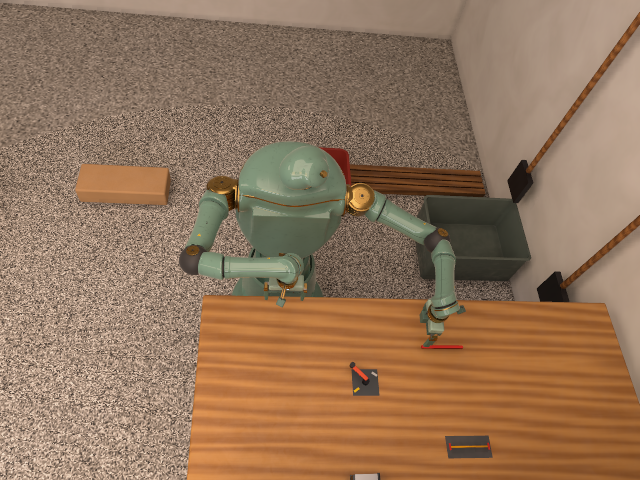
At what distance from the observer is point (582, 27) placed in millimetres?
2525

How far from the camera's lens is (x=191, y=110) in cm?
355.4

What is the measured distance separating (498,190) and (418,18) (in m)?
1.65

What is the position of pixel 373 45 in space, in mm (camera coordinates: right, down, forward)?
(420, -1527, 4133)

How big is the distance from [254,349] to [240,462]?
0.38 meters

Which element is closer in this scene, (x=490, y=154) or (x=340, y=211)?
(x=340, y=211)

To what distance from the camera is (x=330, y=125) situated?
11.931 ft

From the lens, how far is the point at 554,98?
108.10 inches

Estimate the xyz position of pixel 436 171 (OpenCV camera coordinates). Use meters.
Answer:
(0.768, -0.451, 3.470)

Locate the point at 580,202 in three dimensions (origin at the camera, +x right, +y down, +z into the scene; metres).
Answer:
(1.235, -0.178, 2.495)

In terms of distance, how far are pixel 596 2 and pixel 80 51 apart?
127.57 inches

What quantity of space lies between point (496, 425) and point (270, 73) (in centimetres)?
289.5

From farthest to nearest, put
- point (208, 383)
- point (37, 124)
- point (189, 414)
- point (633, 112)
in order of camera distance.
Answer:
point (37, 124) → point (189, 414) → point (633, 112) → point (208, 383)

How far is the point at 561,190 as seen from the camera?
265.5cm

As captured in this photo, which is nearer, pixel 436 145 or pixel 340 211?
pixel 340 211

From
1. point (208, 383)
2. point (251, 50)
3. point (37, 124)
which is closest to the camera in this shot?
point (208, 383)

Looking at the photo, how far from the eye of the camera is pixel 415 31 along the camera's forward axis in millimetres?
4211

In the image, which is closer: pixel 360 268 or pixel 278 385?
pixel 278 385

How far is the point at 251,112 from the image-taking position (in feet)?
11.85

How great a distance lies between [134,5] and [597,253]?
11.693 ft

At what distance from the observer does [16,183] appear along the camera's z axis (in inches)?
121.83

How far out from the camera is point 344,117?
369.2cm

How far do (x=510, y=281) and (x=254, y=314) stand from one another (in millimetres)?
1838
